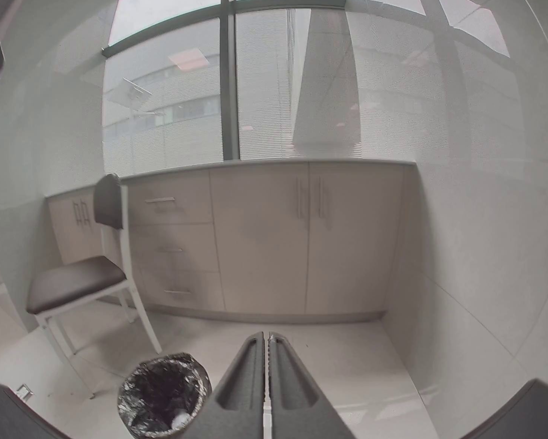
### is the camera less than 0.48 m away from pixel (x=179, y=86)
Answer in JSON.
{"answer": false}

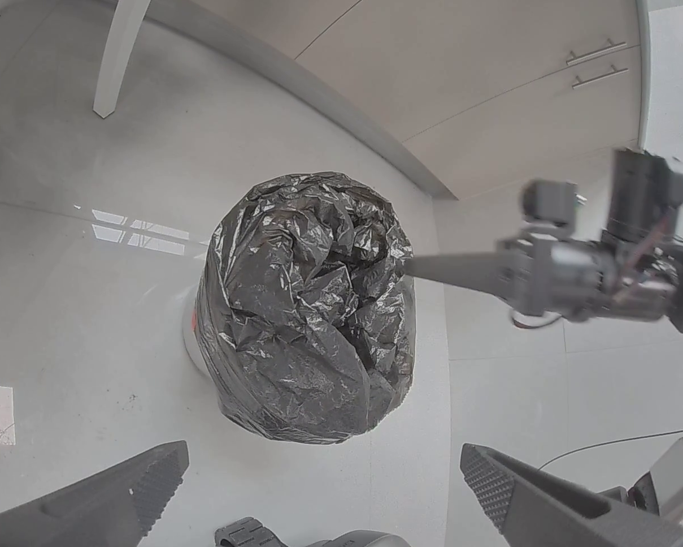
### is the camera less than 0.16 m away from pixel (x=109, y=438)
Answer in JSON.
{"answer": false}

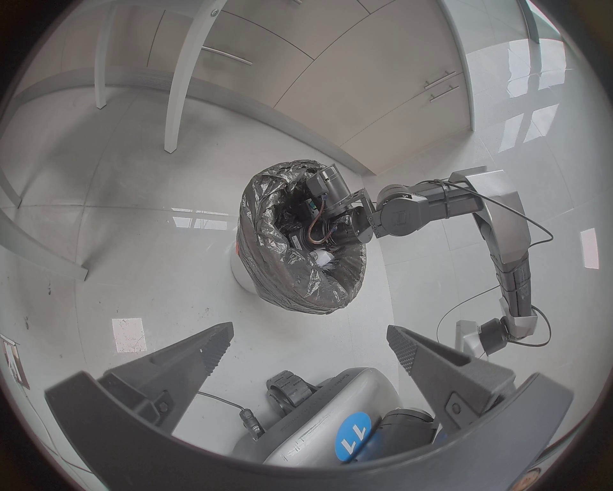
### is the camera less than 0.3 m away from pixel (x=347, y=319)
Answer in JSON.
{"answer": false}

